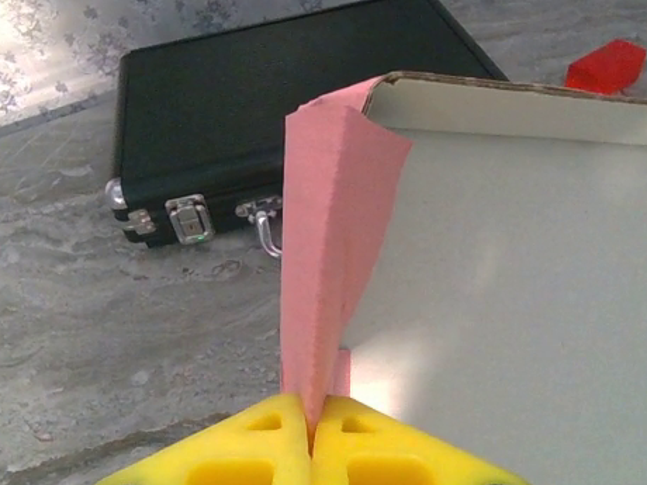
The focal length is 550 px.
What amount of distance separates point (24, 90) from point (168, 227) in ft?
0.978

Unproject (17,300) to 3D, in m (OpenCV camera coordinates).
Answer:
(-0.223, 0.042, 0.392)

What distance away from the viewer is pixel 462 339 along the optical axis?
124mm

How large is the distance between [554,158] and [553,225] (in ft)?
0.050

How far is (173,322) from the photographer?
1.198 feet

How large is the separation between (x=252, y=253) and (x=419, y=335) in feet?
0.944

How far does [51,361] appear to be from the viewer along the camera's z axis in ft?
1.163

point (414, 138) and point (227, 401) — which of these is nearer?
point (414, 138)

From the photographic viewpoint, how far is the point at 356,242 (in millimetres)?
88

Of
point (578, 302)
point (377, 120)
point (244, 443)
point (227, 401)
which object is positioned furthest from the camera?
point (227, 401)

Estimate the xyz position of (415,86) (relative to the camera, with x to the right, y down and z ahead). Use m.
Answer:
(0.016, -0.027, 0.094)

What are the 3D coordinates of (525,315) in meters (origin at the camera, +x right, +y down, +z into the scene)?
(0.046, 0.017, 0.128)

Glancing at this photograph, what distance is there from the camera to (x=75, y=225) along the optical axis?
0.440 metres

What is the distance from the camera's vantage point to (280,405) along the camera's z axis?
0.087 meters

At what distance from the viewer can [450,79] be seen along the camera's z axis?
0.318 feet

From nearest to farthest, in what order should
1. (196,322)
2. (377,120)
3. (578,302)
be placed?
(377,120), (578,302), (196,322)

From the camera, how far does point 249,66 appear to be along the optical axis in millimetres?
447

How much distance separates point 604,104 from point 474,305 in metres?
0.049

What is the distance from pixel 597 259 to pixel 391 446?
0.271ft

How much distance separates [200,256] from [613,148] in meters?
0.319

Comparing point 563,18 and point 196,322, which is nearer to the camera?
point 196,322

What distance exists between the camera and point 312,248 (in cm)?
8.3

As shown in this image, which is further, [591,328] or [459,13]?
[459,13]
